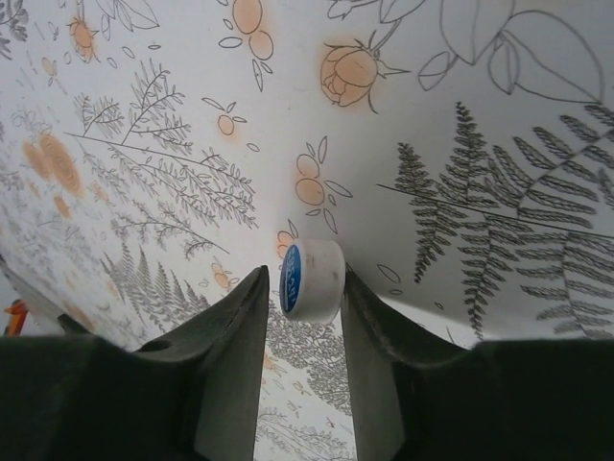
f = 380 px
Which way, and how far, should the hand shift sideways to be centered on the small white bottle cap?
0.1 inches to the right
